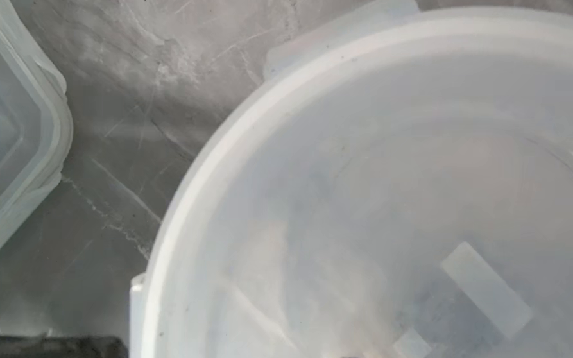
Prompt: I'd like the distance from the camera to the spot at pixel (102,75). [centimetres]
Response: 20.8cm, roughly.

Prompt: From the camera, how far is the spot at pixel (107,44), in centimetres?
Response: Approximately 20.6cm.

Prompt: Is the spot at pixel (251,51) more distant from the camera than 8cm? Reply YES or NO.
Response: YES

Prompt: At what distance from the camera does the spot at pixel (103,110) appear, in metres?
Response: Around 0.208m.

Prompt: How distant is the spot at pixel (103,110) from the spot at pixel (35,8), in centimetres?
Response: roughly 6.4cm

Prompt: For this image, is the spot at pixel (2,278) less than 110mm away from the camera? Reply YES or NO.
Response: NO

